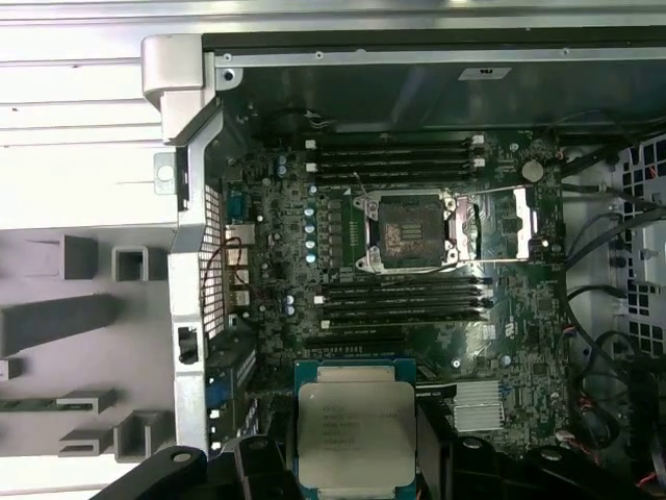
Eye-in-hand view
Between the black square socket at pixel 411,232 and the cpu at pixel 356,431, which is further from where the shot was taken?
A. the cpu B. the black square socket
B. the black square socket
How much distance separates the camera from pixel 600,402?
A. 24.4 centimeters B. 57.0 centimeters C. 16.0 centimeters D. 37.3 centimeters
D. 37.3 centimeters
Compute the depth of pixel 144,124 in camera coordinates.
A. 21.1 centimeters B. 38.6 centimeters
B. 38.6 centimeters
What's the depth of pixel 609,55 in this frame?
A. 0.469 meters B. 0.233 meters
B. 0.233 meters
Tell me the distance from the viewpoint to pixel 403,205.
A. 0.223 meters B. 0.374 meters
B. 0.374 meters
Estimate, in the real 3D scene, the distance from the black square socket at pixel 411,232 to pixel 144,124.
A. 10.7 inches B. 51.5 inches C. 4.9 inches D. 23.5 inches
A. 10.7 inches
